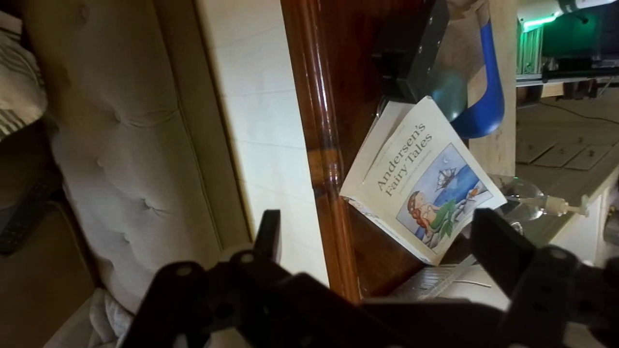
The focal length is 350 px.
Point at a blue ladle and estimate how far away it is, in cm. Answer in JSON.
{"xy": [485, 106], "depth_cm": 42.5}
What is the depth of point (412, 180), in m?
0.38
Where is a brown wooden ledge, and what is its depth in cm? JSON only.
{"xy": [352, 58], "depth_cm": 34.1}
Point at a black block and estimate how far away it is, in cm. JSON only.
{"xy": [411, 49], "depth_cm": 32.1}
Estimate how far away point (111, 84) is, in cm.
54.3
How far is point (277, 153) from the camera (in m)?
0.56
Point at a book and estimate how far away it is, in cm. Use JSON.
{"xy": [426, 178], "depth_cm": 39.3}
